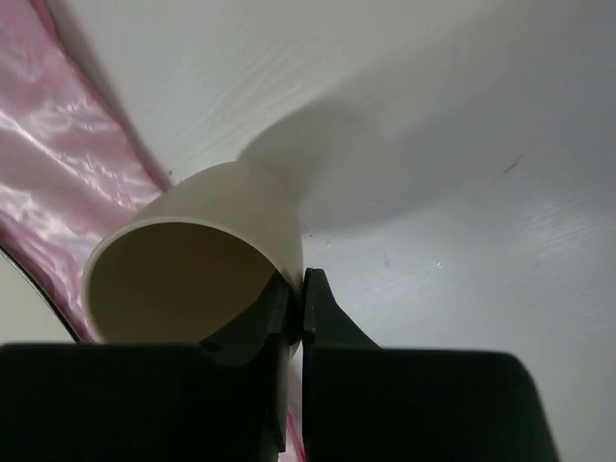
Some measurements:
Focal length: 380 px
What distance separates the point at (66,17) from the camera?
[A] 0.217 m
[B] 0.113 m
[A]

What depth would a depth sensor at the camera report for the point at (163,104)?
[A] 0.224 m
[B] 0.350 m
[A]

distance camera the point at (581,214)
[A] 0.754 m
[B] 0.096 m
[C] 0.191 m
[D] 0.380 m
[C]

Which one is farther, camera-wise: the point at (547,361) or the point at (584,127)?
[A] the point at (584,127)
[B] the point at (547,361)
[B]

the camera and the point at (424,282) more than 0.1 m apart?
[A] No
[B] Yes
[B]

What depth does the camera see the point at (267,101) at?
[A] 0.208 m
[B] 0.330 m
[A]

